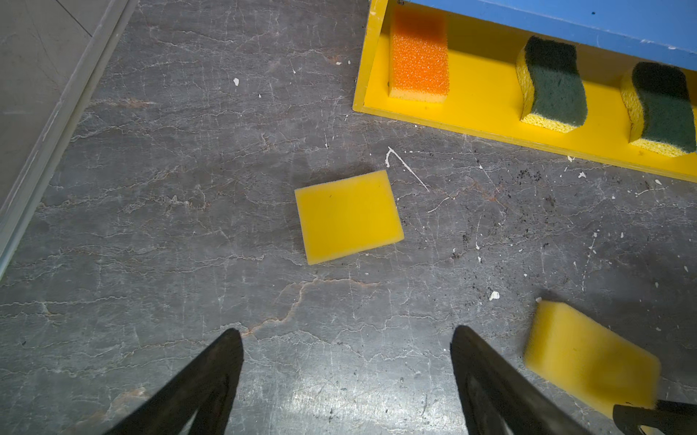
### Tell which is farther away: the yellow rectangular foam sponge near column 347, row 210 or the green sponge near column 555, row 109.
green sponge

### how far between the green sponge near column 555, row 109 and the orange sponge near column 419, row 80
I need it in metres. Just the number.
0.168

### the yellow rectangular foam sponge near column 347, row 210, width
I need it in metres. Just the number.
0.097

